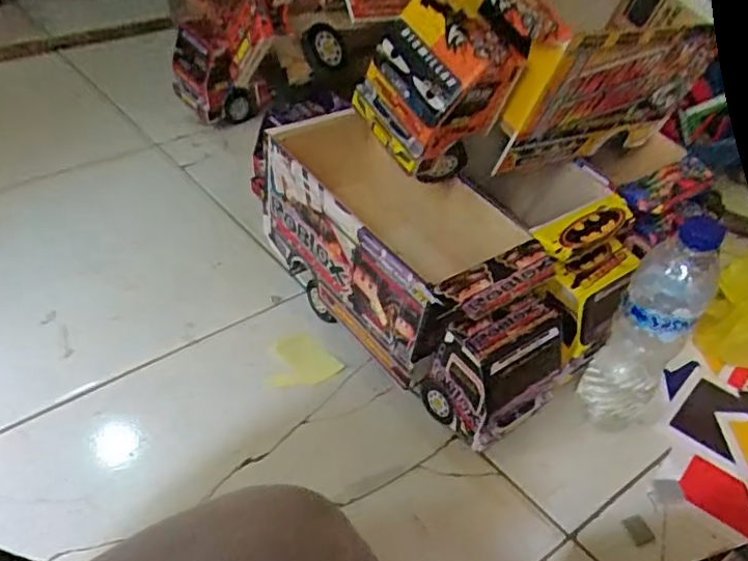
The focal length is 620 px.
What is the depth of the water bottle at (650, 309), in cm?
56.0
